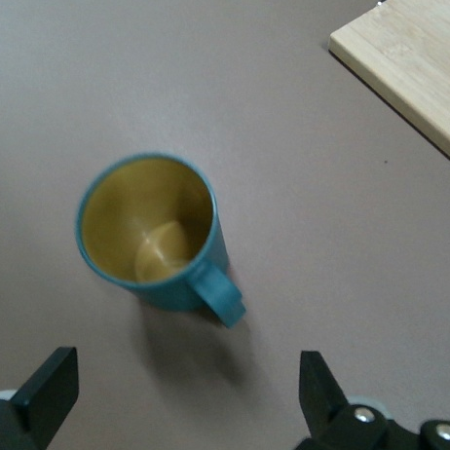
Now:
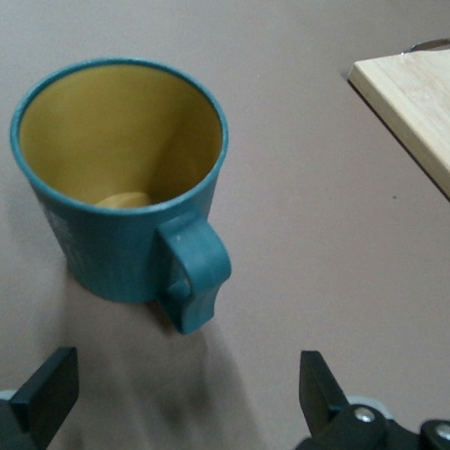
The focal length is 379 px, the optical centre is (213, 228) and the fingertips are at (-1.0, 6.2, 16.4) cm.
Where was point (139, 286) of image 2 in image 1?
[187, 303]
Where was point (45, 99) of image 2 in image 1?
[91, 205]
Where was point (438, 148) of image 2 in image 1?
[420, 103]
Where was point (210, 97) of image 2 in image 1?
[197, 170]
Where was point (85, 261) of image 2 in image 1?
[147, 300]
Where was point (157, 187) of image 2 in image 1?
[184, 215]
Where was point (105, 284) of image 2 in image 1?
[165, 306]
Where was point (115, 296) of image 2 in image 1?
[174, 309]
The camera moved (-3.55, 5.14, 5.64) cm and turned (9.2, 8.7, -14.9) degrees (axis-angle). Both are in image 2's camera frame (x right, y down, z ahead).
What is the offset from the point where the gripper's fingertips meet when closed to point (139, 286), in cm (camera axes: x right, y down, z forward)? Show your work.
In image 1: (187, 303)
Lens distortion: small
Corrected for the turn = (187, 303) rotated by (-9.2, -8.7, 14.9) degrees = (98, 353)
Shift in y = 353 − 286 = 67 px
Pixels from centre = 353 − 228 = 125 px
Depth = (focal length × move down − pixels from centre × move ahead) ÷ shift = (379 × 5.14 − 125 × 5.64) ÷ 67 = (1948.06 − 705) ÷ 67 = 1243.06 ÷ 67 = 18.6 cm
Right of the camera = (x − centre x) × depth ÷ focal length = (139 − 213) × 18.6 ÷ 379 = -3.6 cm
Down from the camera = (y − centre y) × depth ÷ focal length = (286 − 228) × 18.6 ÷ 379 = 2.8 cm
From the fingertips = (right, down, depth) − fingertips = (-3.6, 2.8, 18.6) − (-1.0, 6.2, 16.4) = (-2.6, -3.4, 2.2) cm
Between the fingers? no
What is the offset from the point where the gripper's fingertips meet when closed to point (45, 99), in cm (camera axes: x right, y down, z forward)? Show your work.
In image 1: (91, 205)
Lens distortion: small
Corrected for the turn = (91, 205) rotated by (-9.2, -8.7, 14.9) degrees = (28, 226)
Shift in y = 226 − 99 = 127 px
Pixels from centre = 226 − 228 = -2 px
Depth = (focal length × move down − pixels from centre × move ahead) ÷ shift = (379 × 5.14 − (-2) × 5.64) ÷ 127 = (1948.06 − (-11.28)) ÷ 127 = 1959.34 ÷ 127 = 15.4 cm
Right of the camera = (x − centre x) × depth ÷ focal length = (45 − 213) × 15.4 ÷ 379 = -6.8 cm
Down from the camera = (y − centre y) × depth ÷ focal length = (99 − 228) × 15.4 ÷ 379 = -5.2 cm
From the fingertips = (right, down, depth) − fingertips = (-6.8, -5.2, 15.4) − (-1.0, 6.2, 16.4) = (-5.8, -11.4, -1.0) cm
Between the fingers? no
